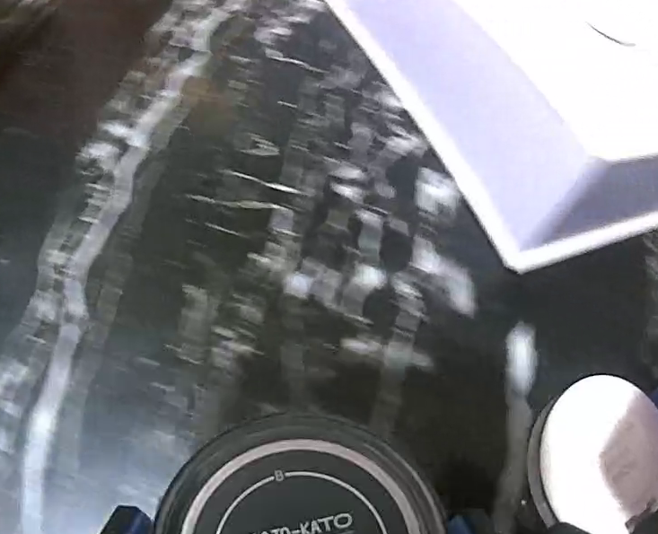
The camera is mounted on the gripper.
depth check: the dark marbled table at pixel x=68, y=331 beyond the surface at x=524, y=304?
no
